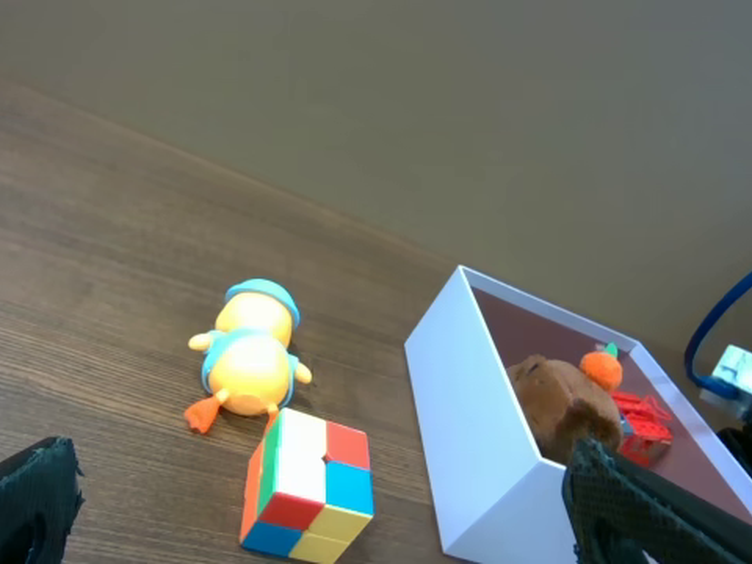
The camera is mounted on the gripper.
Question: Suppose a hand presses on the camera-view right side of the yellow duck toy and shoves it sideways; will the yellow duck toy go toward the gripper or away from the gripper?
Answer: away from the gripper

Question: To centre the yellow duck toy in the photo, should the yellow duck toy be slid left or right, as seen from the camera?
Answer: right

